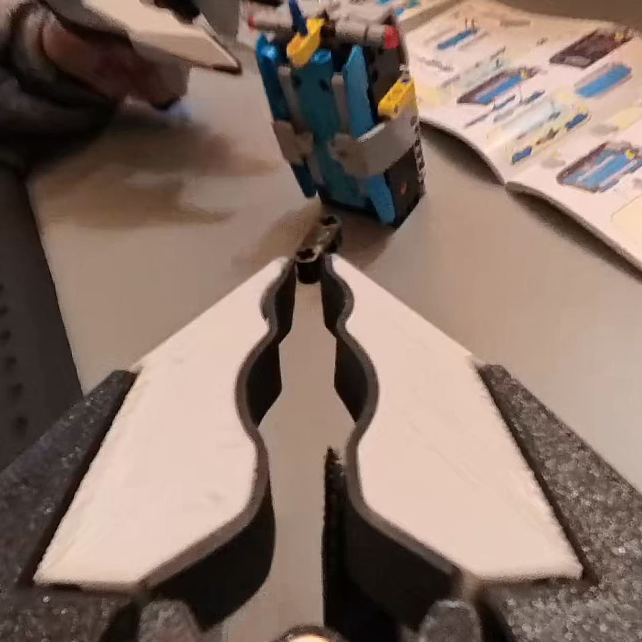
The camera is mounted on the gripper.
**Question:** What's the z-distance of point 424,333 from the camera?
**Answer:** approximately 104 millimetres

**Question:** How far away from the viewer does point 356,609 sit?
**Answer:** approximately 206 millimetres

**Question:** How far off is point 360,611 from whoever took this picture?
**Answer:** approximately 205 millimetres

**Question:** Determine the distance from point 360,611 to point 424,333.
**Answer:** approximately 146 millimetres

**Question:** Point 112,459 vs point 161,19: is the first one nearer the camera?
**Answer:** yes

